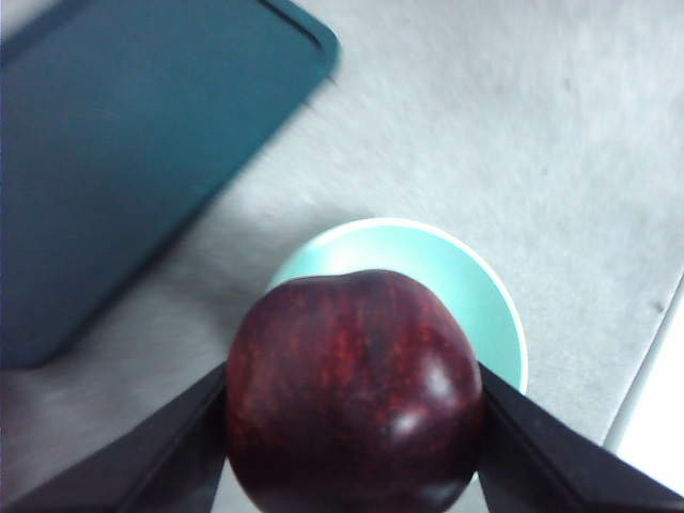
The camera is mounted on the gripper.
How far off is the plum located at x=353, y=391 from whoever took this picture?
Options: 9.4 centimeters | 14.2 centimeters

9.4 centimeters

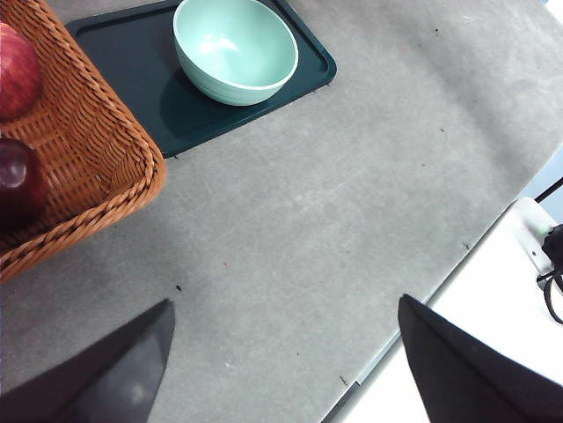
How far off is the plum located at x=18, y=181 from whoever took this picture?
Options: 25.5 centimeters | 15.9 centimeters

25.5 centimeters

